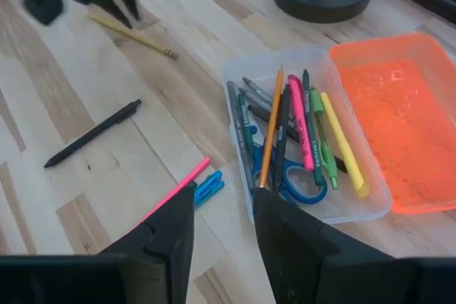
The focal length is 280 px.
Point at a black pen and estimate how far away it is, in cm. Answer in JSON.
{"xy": [128, 111], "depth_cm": 37.0}
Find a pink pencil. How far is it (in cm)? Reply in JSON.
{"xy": [295, 83], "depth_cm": 35.2}
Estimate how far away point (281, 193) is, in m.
0.297
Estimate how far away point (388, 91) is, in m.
0.353
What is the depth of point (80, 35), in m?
0.452
